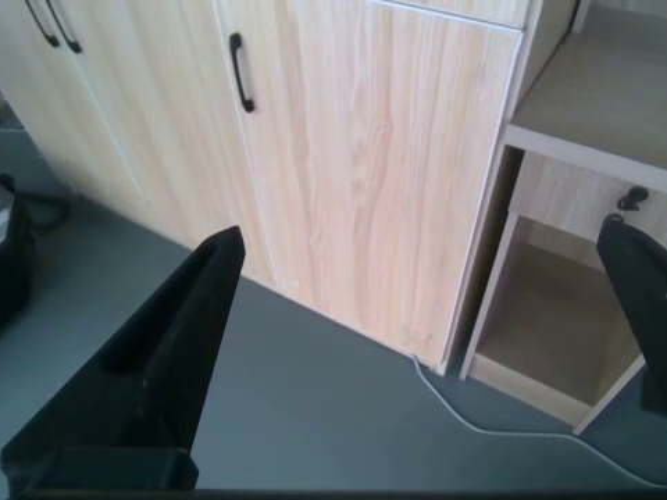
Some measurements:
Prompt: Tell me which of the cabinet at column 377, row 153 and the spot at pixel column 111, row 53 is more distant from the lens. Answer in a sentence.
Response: As for the cabinet at column 377, row 153 and the spot at pixel column 111, row 53, the farther away is the spot at pixel column 111, row 53.

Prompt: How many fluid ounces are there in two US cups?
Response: There are 16 US fluid ounces in two US cups.

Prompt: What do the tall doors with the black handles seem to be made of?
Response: They seem to be made of light wood or a wood-look board.

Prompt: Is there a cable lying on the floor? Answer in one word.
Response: Yes

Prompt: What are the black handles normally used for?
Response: Pulling the doors open

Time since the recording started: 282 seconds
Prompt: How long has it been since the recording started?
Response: 282 seconds

